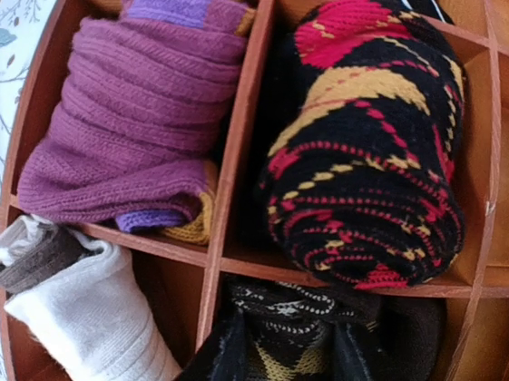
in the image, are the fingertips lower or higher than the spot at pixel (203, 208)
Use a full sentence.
In the image, the fingertips appear lower than the spot at pixel (203, 208).
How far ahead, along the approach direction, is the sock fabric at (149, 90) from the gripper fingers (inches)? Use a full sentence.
Measured along the approach axis, the fingertips are short of the sock fabric at (149, 90) by 0.7 in.
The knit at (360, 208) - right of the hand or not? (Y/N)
Y
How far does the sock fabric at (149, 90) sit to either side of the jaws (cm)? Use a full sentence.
To line the gripper up with the sock fabric at (149, 90), it needs to move 3.9 cm left.
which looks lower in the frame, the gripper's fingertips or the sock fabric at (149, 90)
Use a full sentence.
The gripper's fingertips are lower in the frame.
